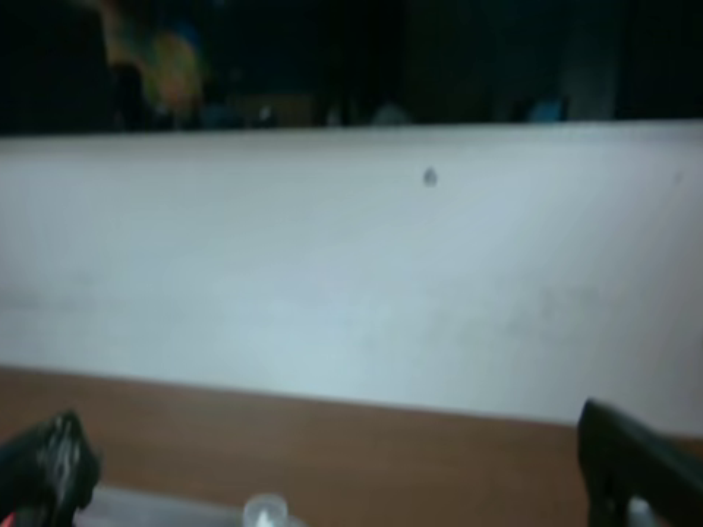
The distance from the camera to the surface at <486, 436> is 0.646 metres.
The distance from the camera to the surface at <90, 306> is 0.738 metres.
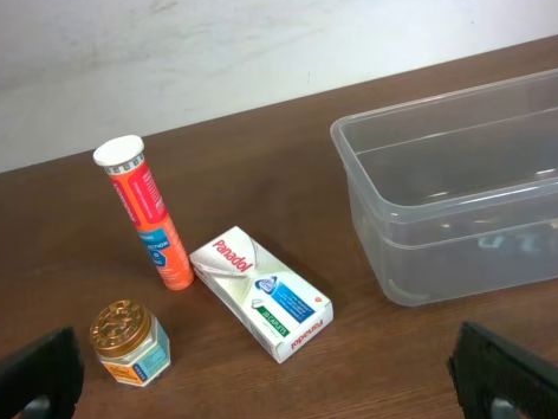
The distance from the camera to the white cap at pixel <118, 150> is 0.256 metres.
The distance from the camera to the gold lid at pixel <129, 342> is 0.240 metres.
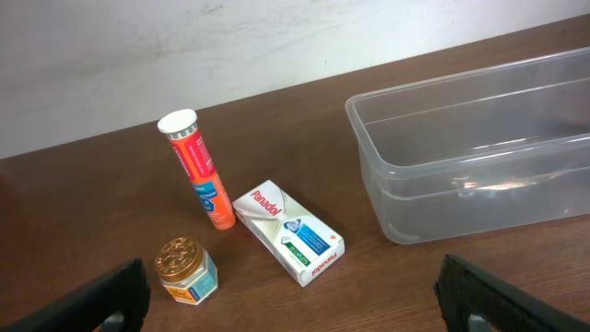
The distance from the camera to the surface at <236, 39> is 0.558 metres.
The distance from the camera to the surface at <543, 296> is 0.221 metres.
